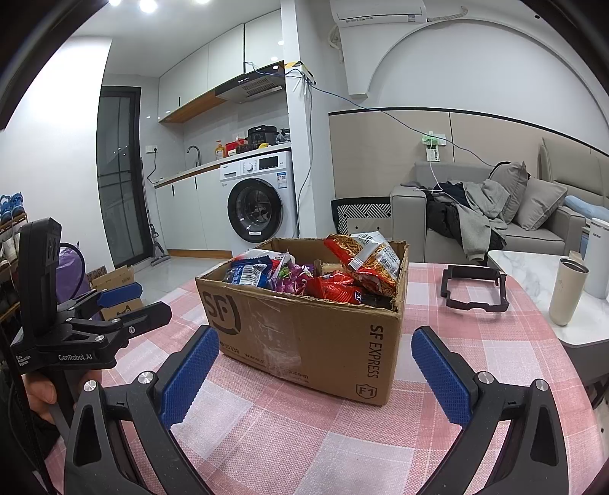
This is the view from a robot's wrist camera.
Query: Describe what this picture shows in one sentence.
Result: A wide-angle view from a gripper with blue-padded jaws shows an open cardboard box of colorful snack packets on a pink checked tablecloth, with a kitchen area, a washing machine and a gray sofa in the background.
Query: What distance separates the surface at 512,218 from the camera? Give it in cm.
Result: 102.2
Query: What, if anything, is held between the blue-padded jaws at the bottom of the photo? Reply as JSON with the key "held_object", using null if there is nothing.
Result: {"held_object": null}
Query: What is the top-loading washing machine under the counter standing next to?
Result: It's a front-loader, beside white cabinets.
Query: Please tell me the depth of the brown SF Express cardboard box near 305,335 as seen from the camera. Give it in cm.
Result: 16.7
